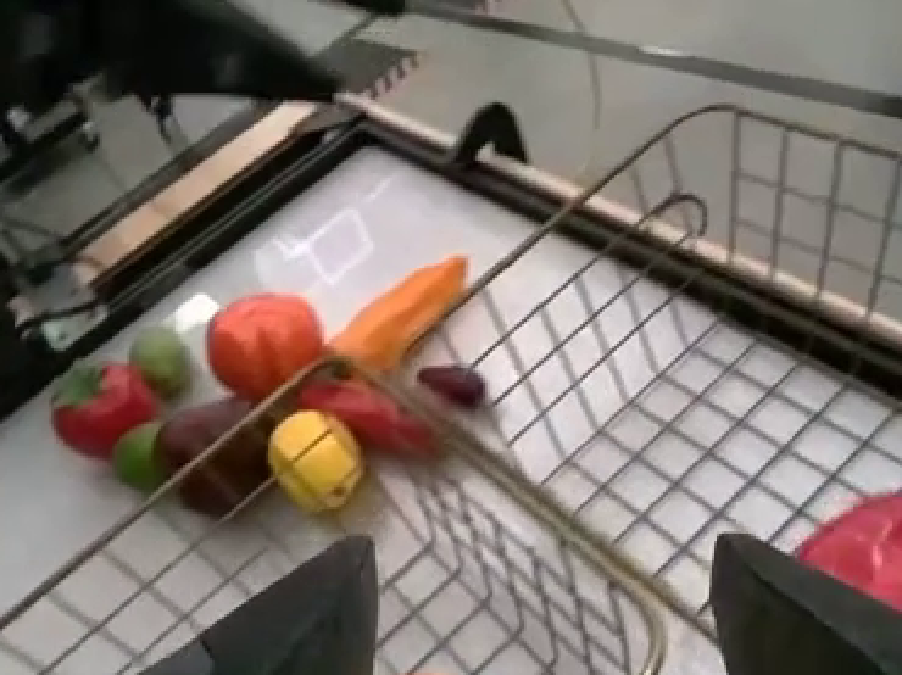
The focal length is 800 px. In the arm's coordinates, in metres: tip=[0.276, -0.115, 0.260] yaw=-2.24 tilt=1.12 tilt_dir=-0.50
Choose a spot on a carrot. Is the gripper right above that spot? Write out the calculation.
Carrot: at (383, 320)
Where the gripper would land: below the image
Error right in the image ≈ -0.151 m
Error up in the image ≈ 0.357 m
Image right, in the arm's axes = (cos(yaw), sin(yaw)) = (cos(-2.24), sin(-2.24)) = (-0.620, -0.784)
Image up, in the arm's axes = (-sin(yaw), cos(yaw)) = (0.784, -0.620)
Move = error right * image right + error up * image up = -0.151 * (-0.620, -0.784) + 0.357 * (0.784, -0.620) = (0.374, -0.103) m
Goal = tip + move = (0.276, -0.115) + (0.374, -0.103) = (0.650, -0.218) m
Length of the move = sqrt(0.374^2 + (-0.103)^2) = 0.388 m
Lined up (within 0.02 m)? 0.388 >= 0.02, so no
